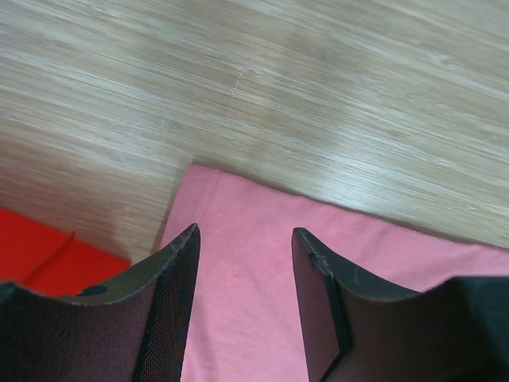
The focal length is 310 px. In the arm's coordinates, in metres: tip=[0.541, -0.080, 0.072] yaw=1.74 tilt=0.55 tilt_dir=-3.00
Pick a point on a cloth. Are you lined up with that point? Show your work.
Cloth: at (244, 337)
Spot straight below the gripper: (247, 195)
Offset right in the image ≈ -0.003 m
Offset up in the image ≈ -0.119 m
Image right, in the arm's axes = (cos(yaw), sin(yaw)) = (cos(1.74), sin(1.74)) = (-0.168, 0.986)
Image up, in the arm's axes = (-sin(yaw), cos(yaw)) = (-0.986, -0.168)
Move = offset right * image right + offset up * image up = -0.003 * (-0.168, 0.986) + (-0.119) * (-0.986, -0.168) = (0.118, 0.017) m
New position = tip + move = (0.541, -0.080) + (0.118, 0.017) = (0.659, -0.063) m
Length of the move = sqrt(0.118^2 + 0.017^2) = 0.119 m
Lined up (within 0.02 m)? 0.119 >= 0.02, so no
